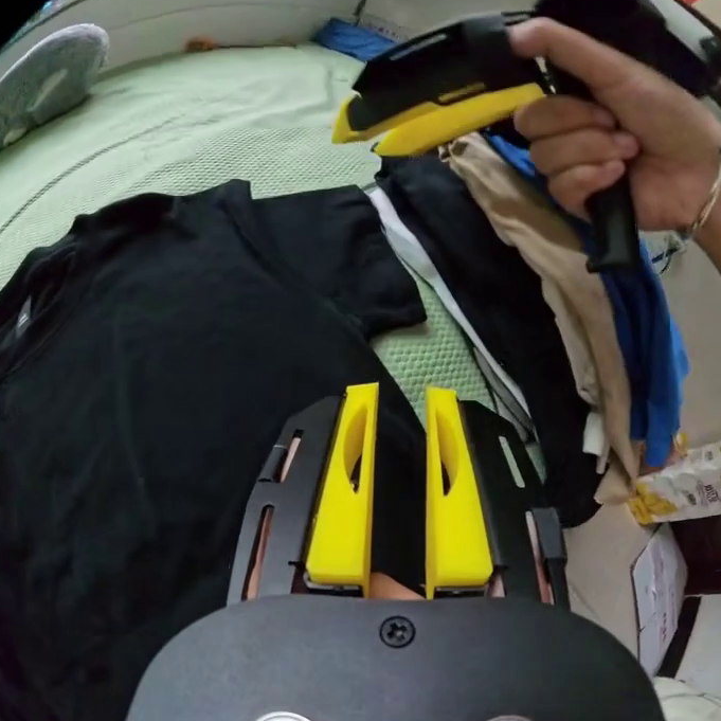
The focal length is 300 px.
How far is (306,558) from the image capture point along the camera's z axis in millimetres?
62

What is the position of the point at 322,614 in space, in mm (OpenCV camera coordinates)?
(-9, 47, 43)

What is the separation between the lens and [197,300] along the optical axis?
0.617ft

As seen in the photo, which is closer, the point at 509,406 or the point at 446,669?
the point at 446,669

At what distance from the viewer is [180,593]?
0.375 ft

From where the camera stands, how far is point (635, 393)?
0.134 metres

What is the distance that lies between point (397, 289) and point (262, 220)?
122 millimetres

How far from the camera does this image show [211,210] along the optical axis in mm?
224

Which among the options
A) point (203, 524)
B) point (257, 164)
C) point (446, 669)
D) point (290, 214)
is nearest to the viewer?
point (446, 669)

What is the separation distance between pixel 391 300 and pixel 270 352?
9.3 cm

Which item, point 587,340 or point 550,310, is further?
point 550,310

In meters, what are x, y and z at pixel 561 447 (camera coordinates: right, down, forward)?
(0.141, 0.058, 0.171)

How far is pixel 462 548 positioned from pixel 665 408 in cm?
16.5

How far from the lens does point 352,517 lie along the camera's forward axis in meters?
0.070

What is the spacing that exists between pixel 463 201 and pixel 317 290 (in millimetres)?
128

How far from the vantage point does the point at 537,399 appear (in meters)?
0.179

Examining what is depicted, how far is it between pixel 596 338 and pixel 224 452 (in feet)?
0.738

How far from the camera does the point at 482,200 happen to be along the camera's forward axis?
0.593 ft

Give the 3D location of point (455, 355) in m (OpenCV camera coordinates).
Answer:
(0.074, -0.005, 0.224)

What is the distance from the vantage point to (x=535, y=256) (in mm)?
158

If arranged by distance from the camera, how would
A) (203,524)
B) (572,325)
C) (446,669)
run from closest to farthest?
(446,669)
(203,524)
(572,325)

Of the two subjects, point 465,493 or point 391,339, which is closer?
point 465,493

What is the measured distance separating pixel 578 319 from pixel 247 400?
20.5 cm
